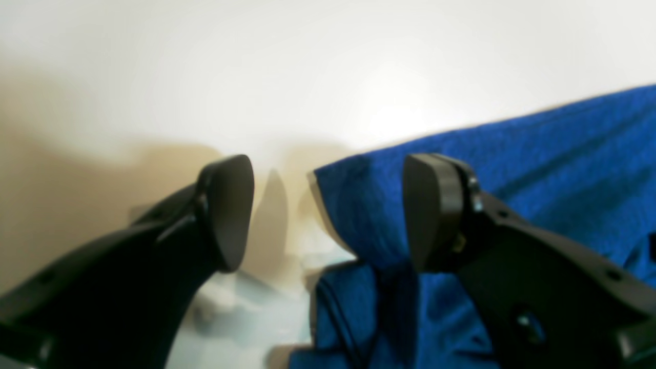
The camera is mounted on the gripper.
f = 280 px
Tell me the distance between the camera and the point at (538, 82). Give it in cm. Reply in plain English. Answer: The range from the camera to the point at (538, 82) is 14.0 centimeters.
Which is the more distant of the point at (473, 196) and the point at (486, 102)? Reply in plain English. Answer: In terms of distance to the camera, between the point at (473, 196) and the point at (486, 102) the larger belongs to the point at (486, 102).
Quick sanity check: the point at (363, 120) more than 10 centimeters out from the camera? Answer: yes
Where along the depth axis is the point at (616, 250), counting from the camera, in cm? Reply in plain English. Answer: In camera coordinates, the point at (616, 250) has a depth of 15.1 centimeters.
